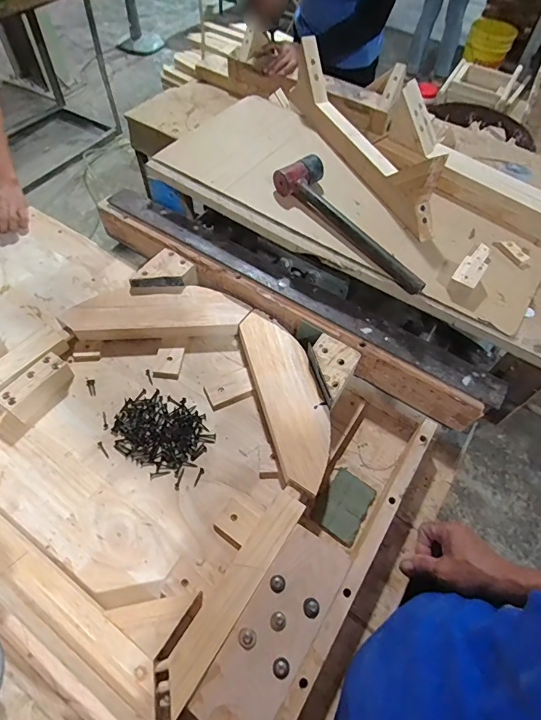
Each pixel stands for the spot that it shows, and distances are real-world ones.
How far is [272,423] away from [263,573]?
0.675 ft

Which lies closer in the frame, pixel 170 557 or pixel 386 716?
pixel 386 716

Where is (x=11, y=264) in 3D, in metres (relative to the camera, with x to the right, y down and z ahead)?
(-0.514, -0.189, 0.813)

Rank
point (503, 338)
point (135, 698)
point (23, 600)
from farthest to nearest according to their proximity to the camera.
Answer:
1. point (503, 338)
2. point (23, 600)
3. point (135, 698)

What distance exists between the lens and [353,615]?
1.769ft

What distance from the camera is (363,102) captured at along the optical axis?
1.157m

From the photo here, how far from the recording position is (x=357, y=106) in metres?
1.175

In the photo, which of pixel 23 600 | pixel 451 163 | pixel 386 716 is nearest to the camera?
pixel 386 716

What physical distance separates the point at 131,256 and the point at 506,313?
71.8 cm

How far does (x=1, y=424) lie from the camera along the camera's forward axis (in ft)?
2.099

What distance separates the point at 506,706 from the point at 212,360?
0.574 meters

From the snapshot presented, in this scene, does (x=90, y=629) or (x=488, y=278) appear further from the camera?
(x=488, y=278)

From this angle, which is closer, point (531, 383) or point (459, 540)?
point (459, 540)

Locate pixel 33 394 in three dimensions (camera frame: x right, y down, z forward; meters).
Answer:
(-0.363, 0.052, 0.629)

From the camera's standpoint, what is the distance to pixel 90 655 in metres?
0.459

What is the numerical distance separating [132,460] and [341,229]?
49.5 centimetres

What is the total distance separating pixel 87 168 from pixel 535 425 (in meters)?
2.506

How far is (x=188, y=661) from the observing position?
1.506 feet

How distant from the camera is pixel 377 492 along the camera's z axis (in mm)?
627

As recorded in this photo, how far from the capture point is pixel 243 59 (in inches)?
48.93

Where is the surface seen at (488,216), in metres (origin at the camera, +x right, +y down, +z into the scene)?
(0.388, -0.255, 0.729)

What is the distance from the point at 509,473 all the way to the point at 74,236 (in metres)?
1.603

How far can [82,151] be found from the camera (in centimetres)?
238.8
